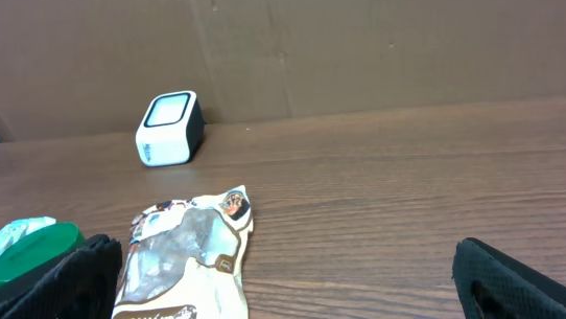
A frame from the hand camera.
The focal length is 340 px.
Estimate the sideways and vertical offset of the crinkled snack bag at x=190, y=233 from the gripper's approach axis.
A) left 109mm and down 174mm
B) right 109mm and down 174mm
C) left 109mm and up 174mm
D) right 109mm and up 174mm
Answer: A
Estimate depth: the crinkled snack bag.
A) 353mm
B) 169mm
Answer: A
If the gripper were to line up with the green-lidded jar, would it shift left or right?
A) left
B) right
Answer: A
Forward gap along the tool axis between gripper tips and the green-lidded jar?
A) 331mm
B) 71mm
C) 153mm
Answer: C
